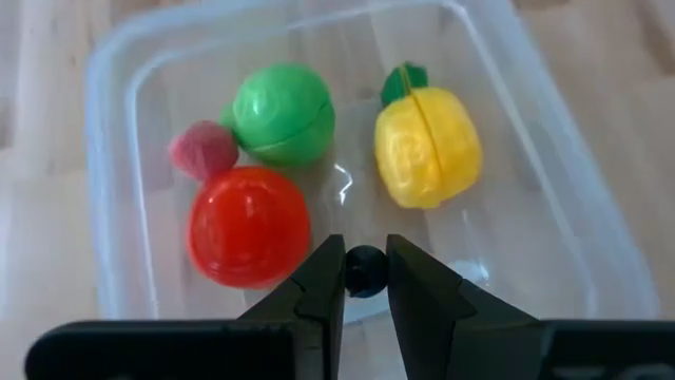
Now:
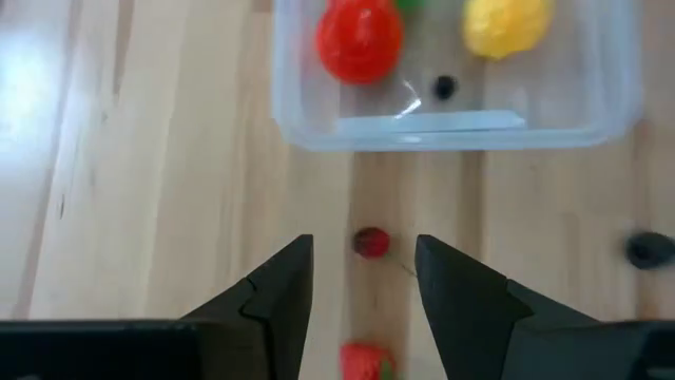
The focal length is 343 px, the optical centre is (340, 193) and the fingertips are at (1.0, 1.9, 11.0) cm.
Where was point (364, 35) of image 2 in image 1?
[252, 232]
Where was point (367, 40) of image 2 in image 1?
[260, 237]
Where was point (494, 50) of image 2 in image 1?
[425, 203]
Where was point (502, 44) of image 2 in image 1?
[434, 196]
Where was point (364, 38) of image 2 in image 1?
[253, 236]
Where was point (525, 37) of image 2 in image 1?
[460, 183]
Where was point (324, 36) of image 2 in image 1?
[196, 242]
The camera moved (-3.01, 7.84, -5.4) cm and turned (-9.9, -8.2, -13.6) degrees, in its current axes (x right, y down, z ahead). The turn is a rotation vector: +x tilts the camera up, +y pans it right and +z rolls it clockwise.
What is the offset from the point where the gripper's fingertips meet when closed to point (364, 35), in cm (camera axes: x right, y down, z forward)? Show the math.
Same point in image 1: (252, 232)
Lens distortion: small
Corrected for the turn = (252, 232) rotated by (9.9, 8.2, 13.6) degrees = (303, 157)
Shift in y = 157 − 35 = 122 px
Pixels from centre = 157 − 193 = -36 px
Depth = (focal length × move down − pixels from centre × move ahead) / shift = (343 × 7.84 − (-36) × (-5.4)) / 122 = (2689.12 − 194.4) / 122 = 2494.72 / 122 = 20.4 cm
Right of the camera = (x − centre x) × depth / focal length = (364 − 340) × 20.4 / 343 = 1.4 cm
Down from the camera = (y − centre y) × depth / focal length = (35 − 193) × 20.4 / 343 = -9.4 cm
From the fingertips = (right, down, depth) − fingertips = (1.4, -9.4, 20.4) − (1.0, 1.9, 11.0) = (0.4, -11.3, 9.4) cm
Between the fingers? no
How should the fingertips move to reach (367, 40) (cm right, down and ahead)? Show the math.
Same point in image 1: (260, 237)
Lens distortion: small
Corrected for the turn = (260, 237) rotated by (9.9, 8.2, 13.6) degrees = (309, 164)
Shift in y = 164 − 40 = 124 px
Pixels from centre = 164 − 193 = -29 px
Depth = (focal length × move down − pixels from centre × move ahead) / shift = (343 × 7.84 − (-29) × (-5.4)) / 124 = (2689.12 − 156.6) / 124 = 2532.52 / 124 = 20.4 cm
Right of the camera = (x − centre x) × depth / focal length = (367 − 340) × 20.4 / 343 = 1.6 cm
Down from the camera = (y − centre y) × depth / focal length = (40 − 193) × 20.4 / 343 = -9.1 cm
From the fingertips = (right, down, depth) − fingertips = (1.6, -9.1, 20.4) − (1.0, 1.9, 11.0) = (0.6, -11.0, 9.4) cm
Between the fingers? no
